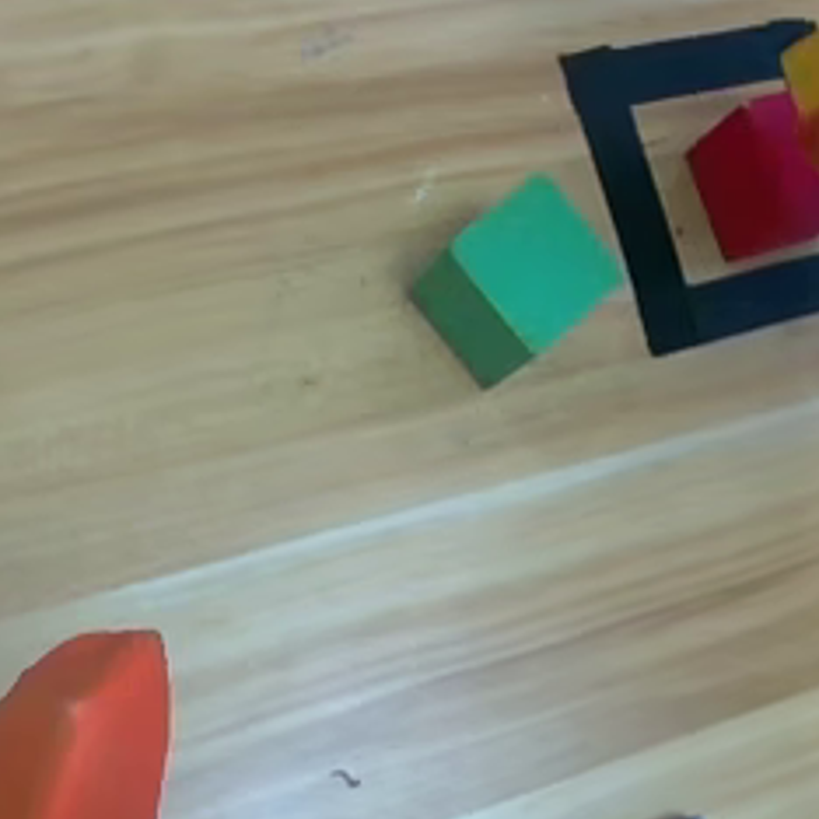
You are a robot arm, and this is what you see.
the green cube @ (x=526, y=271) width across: 5.3 cm
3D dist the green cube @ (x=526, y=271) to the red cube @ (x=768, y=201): 9.3 cm
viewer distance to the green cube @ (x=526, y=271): 38.9 cm
